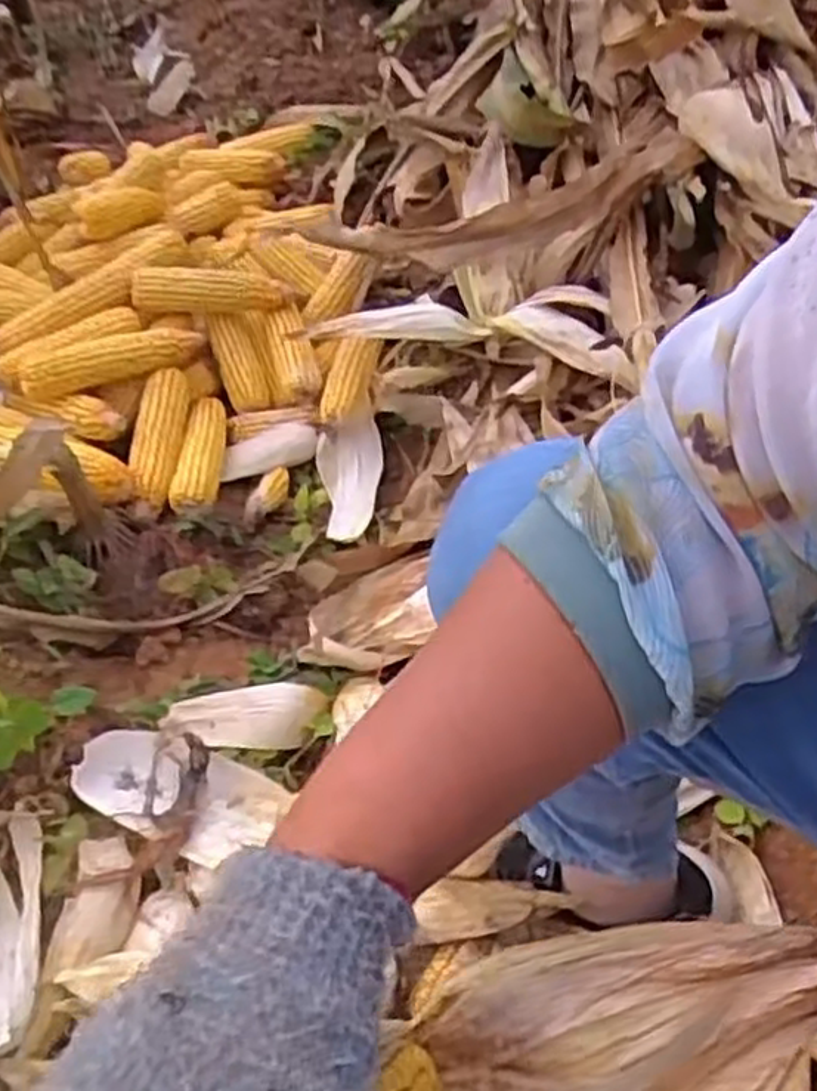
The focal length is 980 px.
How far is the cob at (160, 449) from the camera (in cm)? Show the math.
Edges: (177, 368), (144, 513)
True size ~ 17.3 cm
Size in pixels = sqrt((177 - 144)**2 + (513 - 368)**2) = 149 px
Distance from the camera = focal length * true size / size in pixels = 980 * 17.3 / 149 = 113.8 cm
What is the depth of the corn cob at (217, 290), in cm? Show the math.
Edges: (130, 289), (284, 293)
True size ~ 19.6 cm
Size in pixels = sqrt((284 - 130)**2 + (293 - 289)**2) = 154 px
Distance from the camera = focal length * true size / size in pixels = 980 * 19.6 / 154 = 124.7 cm
